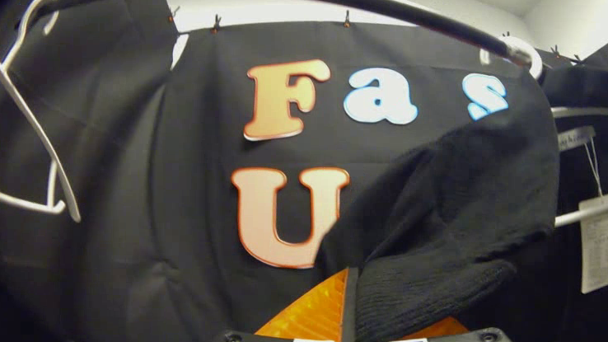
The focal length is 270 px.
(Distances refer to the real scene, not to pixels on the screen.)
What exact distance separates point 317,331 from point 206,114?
0.91 m

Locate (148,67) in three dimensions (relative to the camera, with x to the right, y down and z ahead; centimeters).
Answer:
(-60.3, -40.0, 78.4)

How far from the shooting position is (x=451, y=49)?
819 mm

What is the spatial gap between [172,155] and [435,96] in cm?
91.3

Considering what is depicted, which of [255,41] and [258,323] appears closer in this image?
[258,323]

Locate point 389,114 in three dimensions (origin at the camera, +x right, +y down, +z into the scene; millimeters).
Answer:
(262, -201, 771)

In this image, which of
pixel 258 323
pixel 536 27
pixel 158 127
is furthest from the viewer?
pixel 536 27

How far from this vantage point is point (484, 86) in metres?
0.71

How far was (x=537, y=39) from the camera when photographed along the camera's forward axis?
1.25 metres

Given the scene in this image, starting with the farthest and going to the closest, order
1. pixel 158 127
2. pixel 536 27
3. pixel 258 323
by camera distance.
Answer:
pixel 536 27 > pixel 158 127 > pixel 258 323

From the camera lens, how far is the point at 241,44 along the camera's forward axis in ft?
3.07

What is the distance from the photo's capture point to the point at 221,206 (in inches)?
30.89

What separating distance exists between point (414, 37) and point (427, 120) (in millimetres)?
441

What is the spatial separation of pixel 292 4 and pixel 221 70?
663 mm

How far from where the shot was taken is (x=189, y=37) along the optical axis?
100.0 centimetres

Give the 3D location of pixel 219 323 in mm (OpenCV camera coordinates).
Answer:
(-307, 558, 694)

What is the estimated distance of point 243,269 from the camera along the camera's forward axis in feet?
2.38

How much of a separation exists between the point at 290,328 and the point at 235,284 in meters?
0.74

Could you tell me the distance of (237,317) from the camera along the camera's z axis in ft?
2.29

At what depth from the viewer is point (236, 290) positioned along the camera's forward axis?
0.72 metres

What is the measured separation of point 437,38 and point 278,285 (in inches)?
45.96

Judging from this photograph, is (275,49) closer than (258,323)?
No
